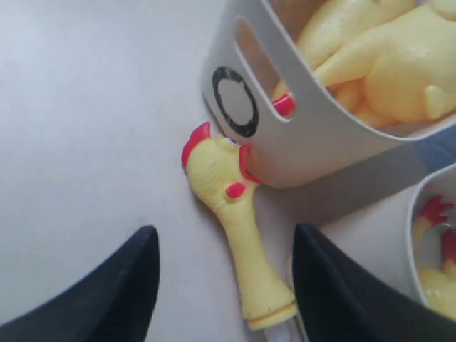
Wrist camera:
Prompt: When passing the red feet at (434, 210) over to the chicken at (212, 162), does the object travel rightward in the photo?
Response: no

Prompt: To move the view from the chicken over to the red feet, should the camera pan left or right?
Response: right

